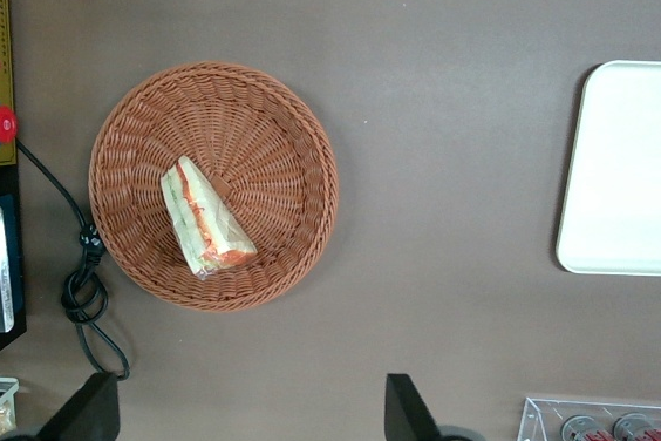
How much reach is still needed along the approach axis to get level with the basket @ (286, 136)? Answer in centimeters. Tell me briefly. Something like 41.3 cm.
How far do I shift left or right to line up with the basket? Answer in centimeters. Tell me briefly. Should be 1.1 cm to the right.
Estimate how much forward motion is left before the fingertips draw level with the sandwich. Answer in centimeters. Tell me briefly. 33.7 cm from the fingertips.
In the tool frame, what is the left/right and up/down move toward the sandwich? Answer in centimeters. Tell me briefly. Move 7.6 cm to the left and 1.2 cm up.
Check the wrist cam and decide if the hand goes up or down to aim at the basket. Tell me briefly. It's up.
